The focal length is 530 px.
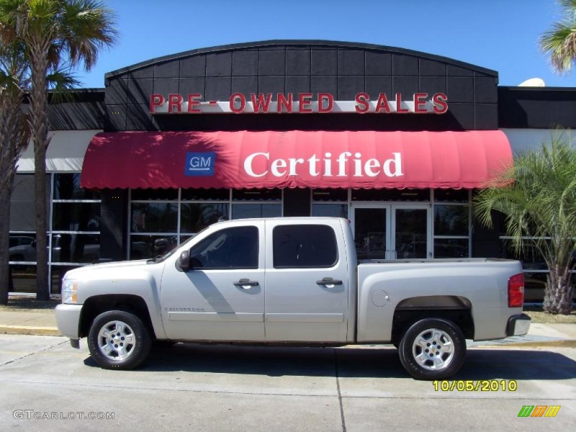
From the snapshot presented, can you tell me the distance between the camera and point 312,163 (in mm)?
12195

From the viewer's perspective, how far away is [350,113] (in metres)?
13.4

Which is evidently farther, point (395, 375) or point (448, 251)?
point (448, 251)

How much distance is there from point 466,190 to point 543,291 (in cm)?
307

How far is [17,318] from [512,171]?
1052 cm

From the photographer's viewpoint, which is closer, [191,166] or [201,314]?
[201,314]

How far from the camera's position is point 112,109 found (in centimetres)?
1393

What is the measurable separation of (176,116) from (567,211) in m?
9.48

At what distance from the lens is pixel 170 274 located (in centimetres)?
668

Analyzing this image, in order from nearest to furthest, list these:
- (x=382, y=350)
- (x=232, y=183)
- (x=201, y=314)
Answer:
1. (x=201, y=314)
2. (x=382, y=350)
3. (x=232, y=183)

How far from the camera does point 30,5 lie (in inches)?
446

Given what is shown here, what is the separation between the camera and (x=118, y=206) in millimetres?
13594

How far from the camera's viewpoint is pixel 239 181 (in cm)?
1217

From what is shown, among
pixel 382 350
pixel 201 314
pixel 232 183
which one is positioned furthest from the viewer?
pixel 232 183

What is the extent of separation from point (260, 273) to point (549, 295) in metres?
7.78

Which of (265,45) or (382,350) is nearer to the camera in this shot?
(382,350)

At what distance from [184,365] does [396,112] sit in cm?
862

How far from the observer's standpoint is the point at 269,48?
13648mm

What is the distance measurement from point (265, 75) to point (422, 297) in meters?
8.78

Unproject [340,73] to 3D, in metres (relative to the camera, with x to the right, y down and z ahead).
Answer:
(1.33, -3.64, 13.52)

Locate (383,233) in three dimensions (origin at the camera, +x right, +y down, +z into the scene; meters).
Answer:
(2.39, 0.43, 13.20)

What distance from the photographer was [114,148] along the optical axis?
13.0m

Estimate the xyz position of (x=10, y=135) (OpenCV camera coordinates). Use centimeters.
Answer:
(-661, -192, 1257)
